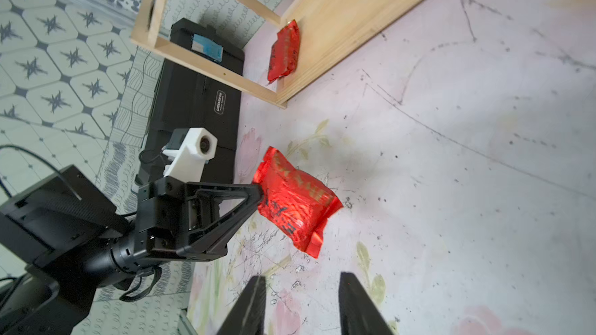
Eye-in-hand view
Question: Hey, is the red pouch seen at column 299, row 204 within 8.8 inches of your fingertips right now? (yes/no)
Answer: Yes

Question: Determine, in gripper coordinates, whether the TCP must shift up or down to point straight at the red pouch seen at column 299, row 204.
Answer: Down

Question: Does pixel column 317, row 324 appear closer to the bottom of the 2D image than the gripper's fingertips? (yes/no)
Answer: Yes

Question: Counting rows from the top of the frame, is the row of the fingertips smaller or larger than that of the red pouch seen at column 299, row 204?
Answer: Larger

